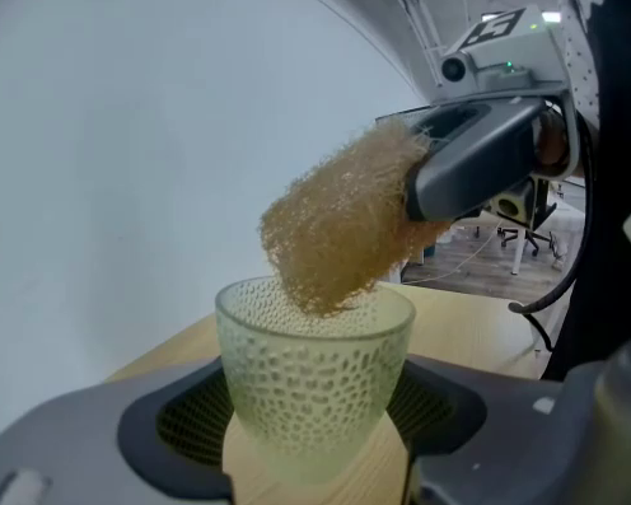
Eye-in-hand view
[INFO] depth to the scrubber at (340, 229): 7.3 cm
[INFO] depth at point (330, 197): 7.4 cm
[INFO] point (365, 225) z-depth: 7.3 cm
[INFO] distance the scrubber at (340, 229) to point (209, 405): 10.4 cm
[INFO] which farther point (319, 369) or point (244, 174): point (244, 174)
